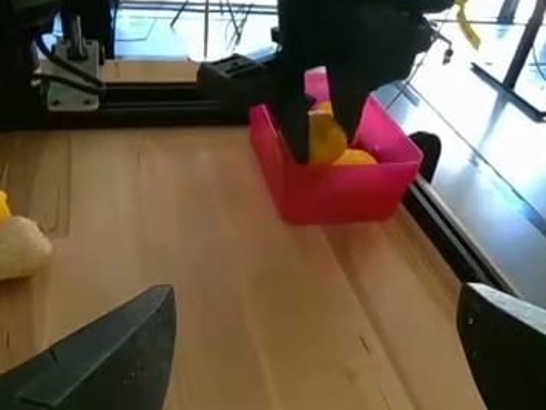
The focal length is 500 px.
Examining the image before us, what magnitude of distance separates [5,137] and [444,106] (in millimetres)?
2740

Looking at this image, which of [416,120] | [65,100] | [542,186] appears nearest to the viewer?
[65,100]

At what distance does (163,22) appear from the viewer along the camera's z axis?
10.291 ft

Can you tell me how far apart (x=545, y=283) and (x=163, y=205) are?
1698 mm

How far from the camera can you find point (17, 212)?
414 mm

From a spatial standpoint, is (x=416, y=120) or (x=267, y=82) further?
(x=416, y=120)

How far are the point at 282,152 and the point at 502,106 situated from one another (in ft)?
9.716

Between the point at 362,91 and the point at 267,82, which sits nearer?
the point at 267,82

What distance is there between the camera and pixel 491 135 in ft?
8.715

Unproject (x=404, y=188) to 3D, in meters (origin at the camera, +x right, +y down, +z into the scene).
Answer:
(0.115, -0.015, 0.437)

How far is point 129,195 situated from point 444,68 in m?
3.350

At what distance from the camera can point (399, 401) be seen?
0.313 meters

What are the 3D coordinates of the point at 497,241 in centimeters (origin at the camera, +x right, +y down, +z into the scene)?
(87.3, 14.3, 191.4)

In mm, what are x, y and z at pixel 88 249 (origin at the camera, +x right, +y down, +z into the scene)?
(-144, 35, 391)

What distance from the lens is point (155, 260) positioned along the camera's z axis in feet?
1.279

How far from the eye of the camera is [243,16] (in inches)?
128.86

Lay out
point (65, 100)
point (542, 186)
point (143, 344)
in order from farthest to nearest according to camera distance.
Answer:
point (542, 186)
point (65, 100)
point (143, 344)

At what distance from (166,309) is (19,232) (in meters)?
0.290

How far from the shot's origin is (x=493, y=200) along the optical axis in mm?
2148

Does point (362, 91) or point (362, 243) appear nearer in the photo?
point (362, 91)

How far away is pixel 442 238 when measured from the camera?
434mm

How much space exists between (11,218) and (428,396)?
30.7 cm

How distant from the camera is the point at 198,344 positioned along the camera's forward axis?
1.084 feet
